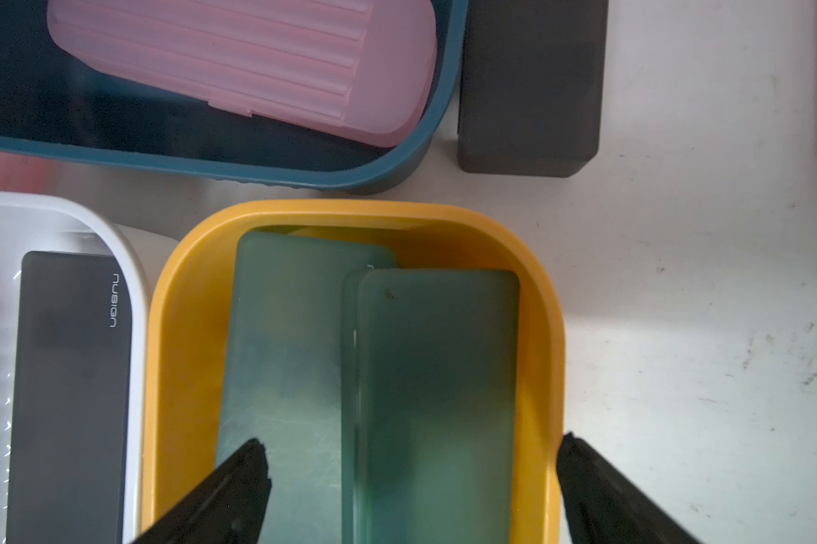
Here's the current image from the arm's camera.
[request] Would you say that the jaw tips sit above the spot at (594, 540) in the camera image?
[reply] Yes
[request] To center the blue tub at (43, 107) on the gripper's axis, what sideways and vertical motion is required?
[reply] Left 0.209 m; up 0.089 m
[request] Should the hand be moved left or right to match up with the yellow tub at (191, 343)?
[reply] Left
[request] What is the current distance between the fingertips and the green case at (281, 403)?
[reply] 0.064 m
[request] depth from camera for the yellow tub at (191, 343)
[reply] 0.136 m
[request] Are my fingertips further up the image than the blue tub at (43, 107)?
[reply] No
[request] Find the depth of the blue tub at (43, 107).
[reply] 0.176 m
